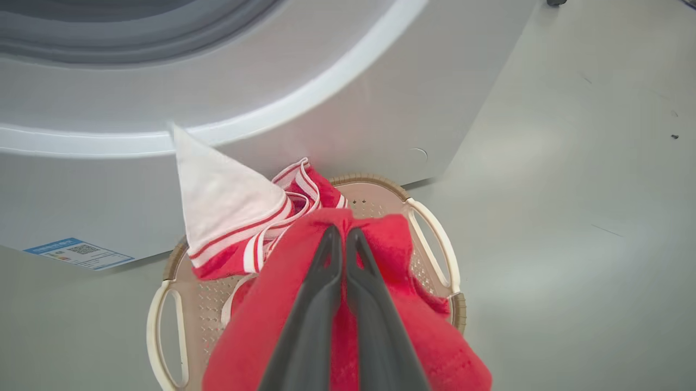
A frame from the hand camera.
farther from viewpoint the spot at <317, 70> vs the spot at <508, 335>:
The spot at <508, 335>.
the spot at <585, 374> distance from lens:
17.2 inches.
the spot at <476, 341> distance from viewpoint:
16.7 inches.
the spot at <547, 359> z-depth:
17.2 inches.
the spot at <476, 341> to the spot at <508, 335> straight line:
2.6 inches.
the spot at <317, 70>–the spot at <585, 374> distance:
25.2 inches.
